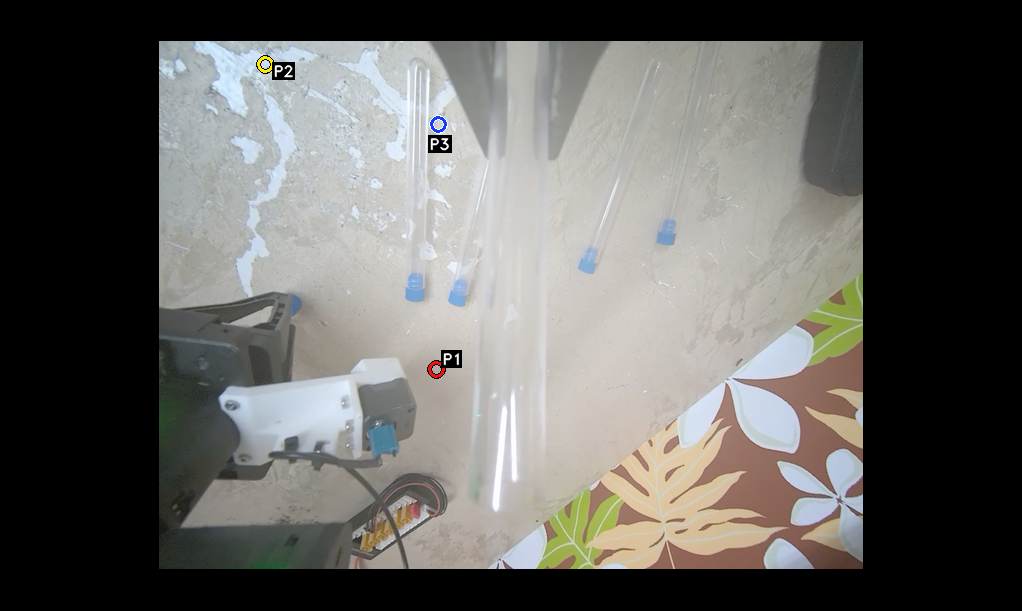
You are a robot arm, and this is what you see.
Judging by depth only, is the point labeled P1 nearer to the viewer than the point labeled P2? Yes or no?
No
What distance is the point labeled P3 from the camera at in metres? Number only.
0.216
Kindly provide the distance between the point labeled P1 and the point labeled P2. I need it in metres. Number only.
0.248
